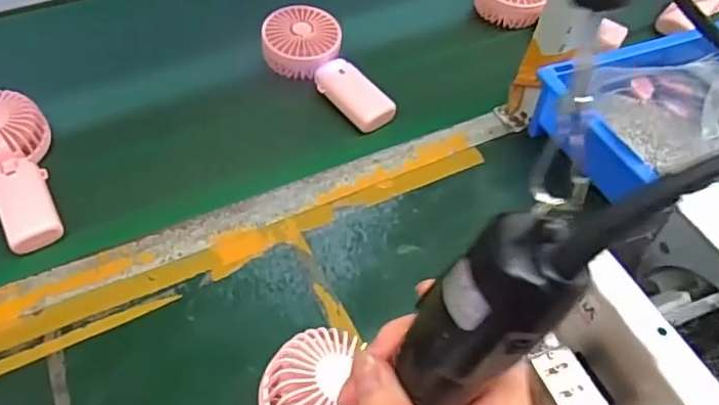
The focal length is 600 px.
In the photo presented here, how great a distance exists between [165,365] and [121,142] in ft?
0.86

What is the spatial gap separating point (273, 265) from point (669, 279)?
11.52 inches

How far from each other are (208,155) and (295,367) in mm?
305

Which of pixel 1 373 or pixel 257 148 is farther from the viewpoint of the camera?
pixel 257 148

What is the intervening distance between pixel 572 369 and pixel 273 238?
0.27 m

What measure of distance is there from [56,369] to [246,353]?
0.14 meters

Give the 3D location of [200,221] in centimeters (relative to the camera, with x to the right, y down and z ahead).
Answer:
(-14.4, 1.7, 53.1)

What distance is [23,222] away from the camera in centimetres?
49.7

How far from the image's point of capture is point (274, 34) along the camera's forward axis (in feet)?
2.11

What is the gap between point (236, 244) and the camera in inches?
20.38

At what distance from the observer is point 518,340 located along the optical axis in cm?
21.1

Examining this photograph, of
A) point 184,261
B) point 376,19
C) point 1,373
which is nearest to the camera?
point 1,373

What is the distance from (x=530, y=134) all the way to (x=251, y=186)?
0.960ft

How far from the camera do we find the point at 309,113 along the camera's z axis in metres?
0.65

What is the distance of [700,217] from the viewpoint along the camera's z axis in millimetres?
379

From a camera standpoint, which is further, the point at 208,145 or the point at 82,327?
the point at 208,145

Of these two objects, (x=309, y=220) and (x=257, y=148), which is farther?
(x=257, y=148)

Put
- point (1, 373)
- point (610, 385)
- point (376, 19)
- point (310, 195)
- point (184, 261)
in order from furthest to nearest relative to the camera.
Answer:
point (376, 19)
point (310, 195)
point (184, 261)
point (1, 373)
point (610, 385)

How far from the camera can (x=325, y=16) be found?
2.166 feet

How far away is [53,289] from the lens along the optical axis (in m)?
0.48

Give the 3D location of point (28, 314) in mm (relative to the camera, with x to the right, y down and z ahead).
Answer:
(-266, 90, 459)

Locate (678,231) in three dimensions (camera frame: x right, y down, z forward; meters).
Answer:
(0.195, 0.018, 0.387)

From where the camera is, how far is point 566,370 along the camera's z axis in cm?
35.9
